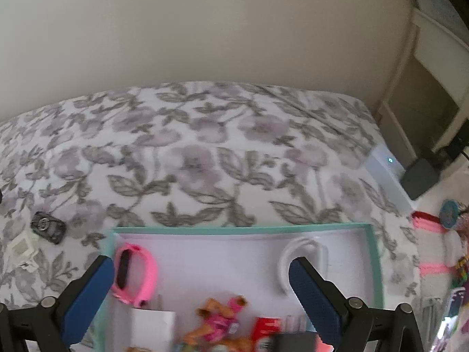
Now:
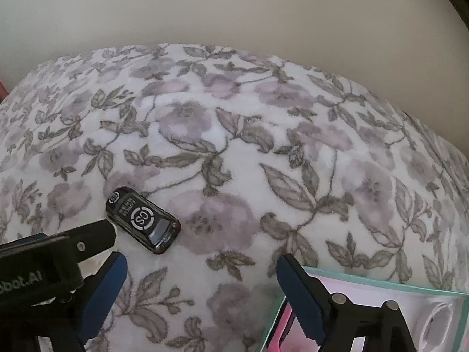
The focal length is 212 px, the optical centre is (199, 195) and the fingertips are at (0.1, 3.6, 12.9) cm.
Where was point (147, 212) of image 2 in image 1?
[45, 220]
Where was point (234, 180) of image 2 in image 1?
[93, 190]
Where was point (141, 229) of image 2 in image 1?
[43, 229]
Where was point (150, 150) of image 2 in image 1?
[51, 186]
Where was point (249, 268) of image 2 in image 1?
[102, 240]
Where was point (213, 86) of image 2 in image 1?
[87, 129]
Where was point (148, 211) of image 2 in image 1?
[46, 219]
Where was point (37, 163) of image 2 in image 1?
out of view
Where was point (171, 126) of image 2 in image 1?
[59, 167]
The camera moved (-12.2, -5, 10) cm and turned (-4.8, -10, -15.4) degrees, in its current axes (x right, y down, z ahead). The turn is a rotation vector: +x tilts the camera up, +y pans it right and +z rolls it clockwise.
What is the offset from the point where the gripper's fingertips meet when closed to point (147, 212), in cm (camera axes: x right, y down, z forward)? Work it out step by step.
In image 1: (45, 220)
Lens distortion: too large to triangulate
Depth by eye ≈ 15.4 cm
Right of the camera = (x - centre x) · depth / focal length = (147 - 199) · 15.4 / 212 = -3.8 cm
Down from the camera = (y - centre y) · depth / focal length = (212 - 195) · 15.4 / 212 = 1.2 cm
Offset = (right, down, depth) - fingertips = (-3.8, 1.2, 15.4) - (0.1, 3.6, 12.9) = (-3.9, -2.4, 2.5) cm
Would the fingertips close on that exact spot? no
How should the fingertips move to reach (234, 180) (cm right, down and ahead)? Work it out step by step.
In image 1: (93, 190)
Lens distortion: too large to triangulate
Depth by eye ≈ 18.5 cm
Right of the camera = (x - centre x) · depth / focal length = (234 - 199) · 18.5 / 212 = 3.1 cm
Down from the camera = (y - centre y) · depth / focal length = (180 - 195) · 18.5 / 212 = -1.3 cm
Offset = (right, down, depth) - fingertips = (3.1, -1.3, 18.5) - (0.1, 3.6, 12.9) = (3.0, -4.9, 5.6) cm
Would the fingertips close on that exact spot? no
